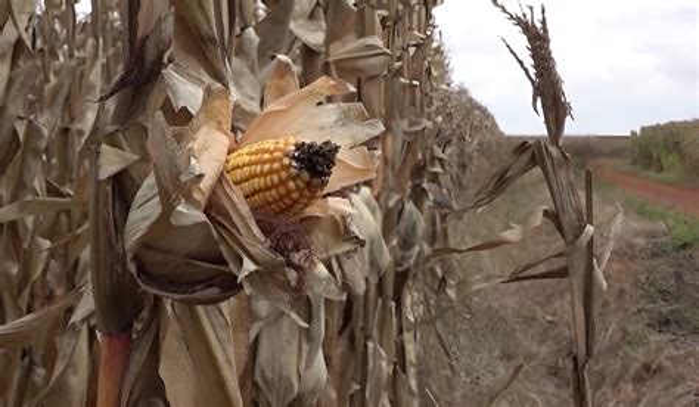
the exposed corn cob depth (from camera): 113.2 centimeters
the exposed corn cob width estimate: 5.5 centimeters
